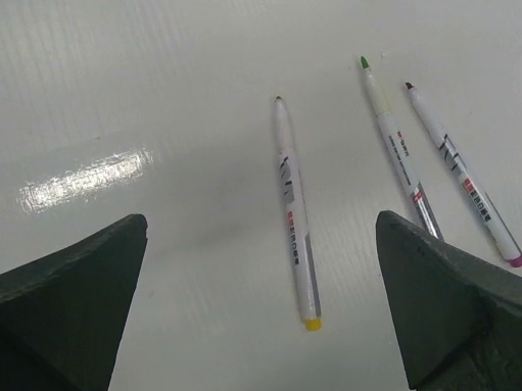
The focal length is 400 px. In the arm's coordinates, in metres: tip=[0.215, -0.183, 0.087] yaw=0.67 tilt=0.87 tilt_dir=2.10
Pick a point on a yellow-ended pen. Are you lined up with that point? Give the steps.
Yellow-ended pen: at (294, 212)
Going straight down, the gripper lands at: (244, 202)
Error right in the image ≈ 0.027 m
Error up in the image ≈ -0.006 m
Image right, in the arm's axes = (cos(yaw), sin(yaw)) = (cos(0.67), sin(0.67)) = (0.784, 0.621)
Image up, in the arm's axes = (-sin(yaw), cos(yaw)) = (-0.621, 0.784)
Move = error right × image right + error up × image up = 0.027 × (0.784, 0.621) + (-0.006) × (-0.621, 0.784) = (0.025, 0.012) m
New position = tip + move = (0.215, -0.183) + (0.025, 0.012) = (0.240, -0.171) m
Length of the move = √(0.025² + 0.012²) = 0.028 m
Lined up (within 0.02 m)? 0.028 ≥ 0.02, so no
